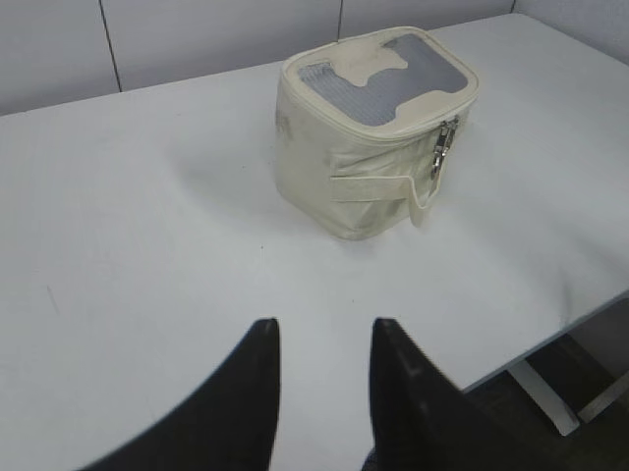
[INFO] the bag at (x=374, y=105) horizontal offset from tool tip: right 4.5 centimetres
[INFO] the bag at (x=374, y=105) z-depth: 39.9 centimetres
